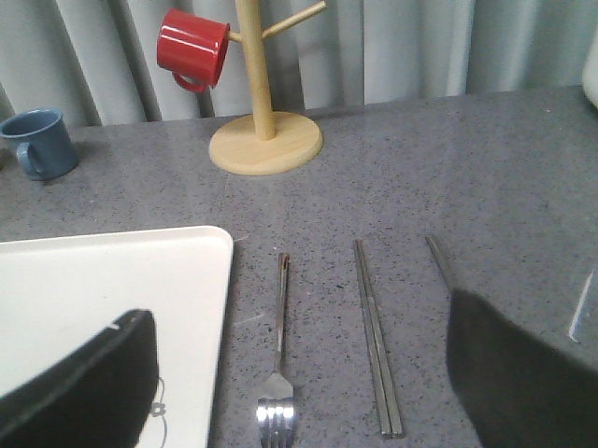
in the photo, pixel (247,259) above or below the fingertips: above
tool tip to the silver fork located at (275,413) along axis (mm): 148
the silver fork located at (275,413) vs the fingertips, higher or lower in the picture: lower
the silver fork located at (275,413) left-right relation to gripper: left
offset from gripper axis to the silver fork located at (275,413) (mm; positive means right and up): -18, -165
